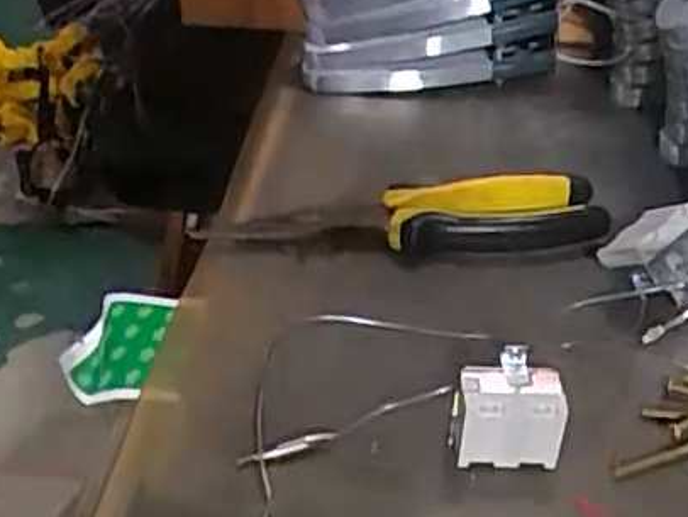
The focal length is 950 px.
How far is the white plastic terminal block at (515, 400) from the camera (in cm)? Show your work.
Edges: (507, 344), (507, 468)
Real size parallel to the image plane ≈ 4.4 cm
Size in the image = 468 − 344 = 124 px
Distance from the camera = focal length × real size / size in the image = 950 × 4.4 / 124 = 33.7 cm
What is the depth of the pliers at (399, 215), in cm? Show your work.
Edges: (190, 226), (606, 210)
Real size parallel to the image plane ≈ 20.3 cm
Size in the image = √((606 − 190)² + (226 − 210)²) = 416 px
Distance from the camera = focal length × real size / size in the image = 950 × 20.3 / 416 = 46.4 cm
